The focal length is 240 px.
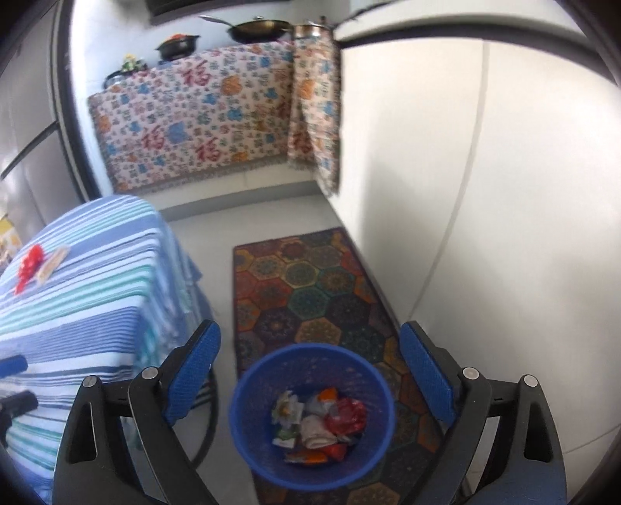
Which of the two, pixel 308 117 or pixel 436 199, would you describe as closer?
pixel 436 199

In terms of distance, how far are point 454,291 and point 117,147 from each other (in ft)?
4.147

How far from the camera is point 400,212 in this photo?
1.570 feet

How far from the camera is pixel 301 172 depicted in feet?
3.574

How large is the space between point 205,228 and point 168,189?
0.877 ft

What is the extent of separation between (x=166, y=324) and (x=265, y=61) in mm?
947

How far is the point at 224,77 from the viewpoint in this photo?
692 millimetres

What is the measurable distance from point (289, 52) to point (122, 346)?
1.030m

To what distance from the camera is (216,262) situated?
2.872 ft

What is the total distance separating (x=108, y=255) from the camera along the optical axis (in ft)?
0.815

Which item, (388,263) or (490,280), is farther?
(388,263)

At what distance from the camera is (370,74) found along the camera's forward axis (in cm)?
42.0

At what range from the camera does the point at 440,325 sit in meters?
0.395

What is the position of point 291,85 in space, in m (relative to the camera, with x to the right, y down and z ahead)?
(-0.065, -0.692, 0.783)

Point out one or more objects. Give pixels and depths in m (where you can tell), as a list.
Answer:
- red wrapper (27, 267)
- patterned hexagon rug (306, 287): 0.781 m
- white wall (484, 194): 0.248 m
- blue mesh basket (248, 427)

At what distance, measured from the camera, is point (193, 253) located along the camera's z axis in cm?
91.9

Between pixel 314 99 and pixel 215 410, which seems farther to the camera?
pixel 314 99

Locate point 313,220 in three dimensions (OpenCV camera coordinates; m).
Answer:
(0.023, -0.165, 1.049)
